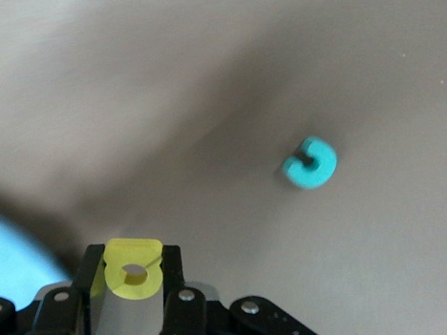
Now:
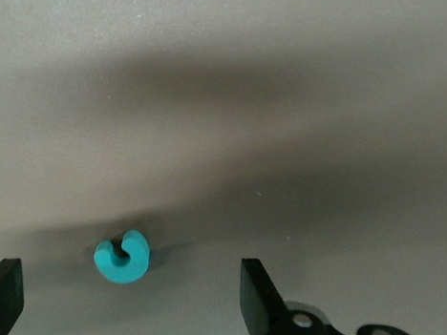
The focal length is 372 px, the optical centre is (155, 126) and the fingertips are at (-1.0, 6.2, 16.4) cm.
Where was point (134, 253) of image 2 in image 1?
[321, 153]
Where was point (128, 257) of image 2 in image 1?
[314, 161]
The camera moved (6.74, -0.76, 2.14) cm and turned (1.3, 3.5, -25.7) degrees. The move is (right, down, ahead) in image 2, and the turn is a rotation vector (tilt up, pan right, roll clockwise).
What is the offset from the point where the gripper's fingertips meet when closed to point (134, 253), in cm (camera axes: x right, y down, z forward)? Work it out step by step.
Same point in image 1: (321, 153)
Lens distortion: small
Without the rotation = (321, 153) rotated by (-1.3, -3.5, 25.7) degrees = (267, 224)
Parallax in x = 267 − 134 = 133 px
Pixels from centre = 267 − 155 = 112 px
Depth = (focal length × move right − pixels from centre × move ahead) ÷ parallax = (372 × 6.74 − 112 × 2.14) ÷ 133 = (2507.28 − 239.68) ÷ 133 = 2267.6 ÷ 133 = 17.0 cm
Right of the camera = (x − centre x) × depth ÷ focal length = (134 − 155) × 17.0 ÷ 372 = -1.0 cm
Down from the camera = (y − centre y) × depth ÷ focal length = (253 − 126) × 17.0 ÷ 372 = 5.8 cm
From the fingertips = (right, down, depth) − fingertips = (-1.0, 5.8, 17.0) − (-1.0, 6.2, 16.4) = (0.0, -0.4, 0.6) cm
Between the fingers? maybe
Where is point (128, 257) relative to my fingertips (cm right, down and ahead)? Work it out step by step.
Same point in image 1: (314, 161)
Lens distortion: small
Without the rotation = (314, 161) rotated by (-1.3, -3.5, 25.7) degrees = (257, 228)
Parallax in x = 257 − 128 = 129 px
Pixels from centre = 257 − 155 = 102 px
Depth = (focal length × move right − pixels from centre × move ahead) ÷ parallax = (372 × 6.74 − 102 × 2.14) ÷ 129 = (2507.28 − 218.28) ÷ 129 = 2289 ÷ 129 = 17.7 cm
Right of the camera = (x − centre x) × depth ÷ focal length = (128 − 155) × 17.7 ÷ 372 = -1.3 cm
Down from the camera = (y − centre y) × depth ÷ focal length = (257 − 126) × 17.7 ÷ 372 = 6.2 cm
From the fingertips = (right, down, depth) − fingertips = (-1.3, 6.2, 17.7) − (-1.0, 6.2, 16.4) = (-0.3, 0.0, 1.3) cm
Between the fingers? maybe
